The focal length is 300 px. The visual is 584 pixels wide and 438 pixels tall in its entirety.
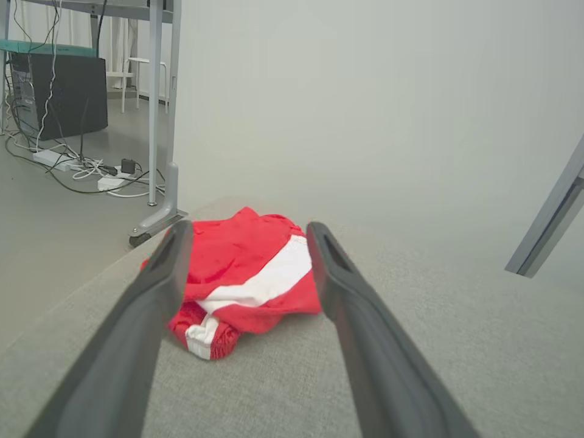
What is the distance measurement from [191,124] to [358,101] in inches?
19.89

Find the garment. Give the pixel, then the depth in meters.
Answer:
(246, 274), 0.283 meters

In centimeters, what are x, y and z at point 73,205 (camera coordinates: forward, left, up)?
(108.0, 86.4, 5.3)

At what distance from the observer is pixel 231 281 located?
0.889 ft

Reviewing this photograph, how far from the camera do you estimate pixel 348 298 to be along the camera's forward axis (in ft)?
0.250

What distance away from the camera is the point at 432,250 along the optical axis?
0.487m

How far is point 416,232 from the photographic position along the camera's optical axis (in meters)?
0.802

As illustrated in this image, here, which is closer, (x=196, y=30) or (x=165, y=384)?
(x=165, y=384)

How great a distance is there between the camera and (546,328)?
35.4cm

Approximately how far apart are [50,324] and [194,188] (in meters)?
0.787

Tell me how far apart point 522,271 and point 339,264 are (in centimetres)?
87.4

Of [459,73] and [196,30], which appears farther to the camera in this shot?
[196,30]

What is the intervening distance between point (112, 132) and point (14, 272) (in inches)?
59.67

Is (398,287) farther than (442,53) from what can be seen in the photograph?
No

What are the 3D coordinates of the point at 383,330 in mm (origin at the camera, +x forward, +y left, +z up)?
(68, -20, -24)

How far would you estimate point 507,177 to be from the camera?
0.694 meters

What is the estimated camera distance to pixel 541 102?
0.626 metres

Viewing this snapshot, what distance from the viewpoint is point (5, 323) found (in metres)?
0.604
